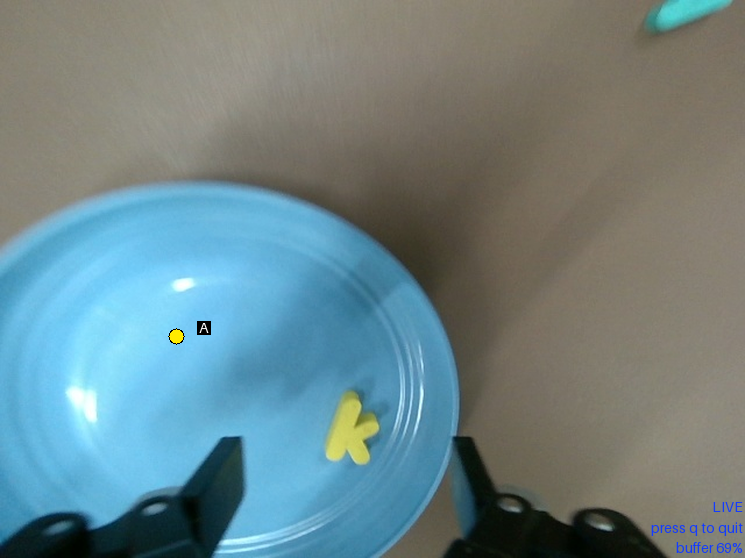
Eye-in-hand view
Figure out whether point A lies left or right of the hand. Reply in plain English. Left, that's it.
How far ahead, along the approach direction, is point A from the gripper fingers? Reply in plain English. 2.6 cm along the approach axis.
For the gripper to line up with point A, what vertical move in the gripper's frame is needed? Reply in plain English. Around 3.8 cm up, I think.
